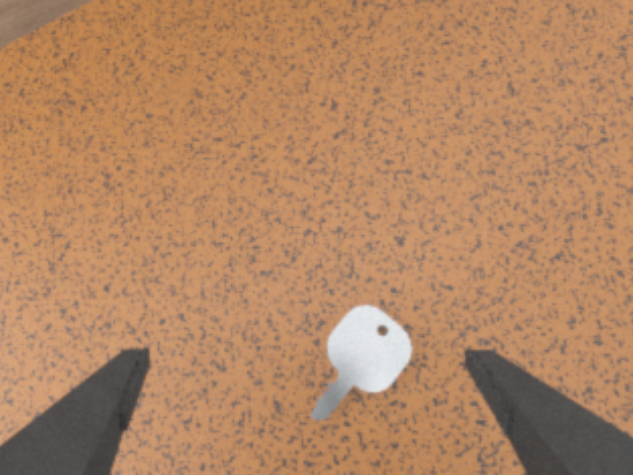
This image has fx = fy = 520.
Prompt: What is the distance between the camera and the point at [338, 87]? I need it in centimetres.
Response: 23.0 cm or so.

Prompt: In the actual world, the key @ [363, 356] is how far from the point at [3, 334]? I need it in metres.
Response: I get 0.143 m.

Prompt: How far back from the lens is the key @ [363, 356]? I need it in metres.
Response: Its depth is about 0.197 m.

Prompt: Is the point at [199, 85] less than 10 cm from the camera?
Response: no

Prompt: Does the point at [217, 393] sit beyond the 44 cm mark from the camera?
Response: no

